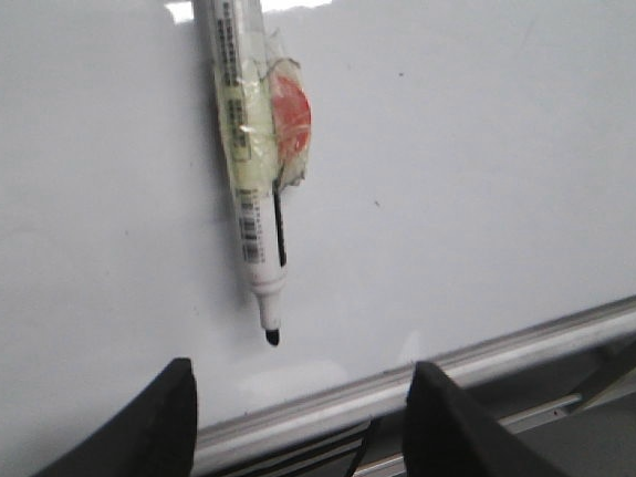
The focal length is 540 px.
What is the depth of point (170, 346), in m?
0.20
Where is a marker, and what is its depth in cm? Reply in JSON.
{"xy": [237, 38], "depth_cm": 15.2}
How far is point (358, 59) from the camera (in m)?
0.18
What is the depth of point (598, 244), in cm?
24.6
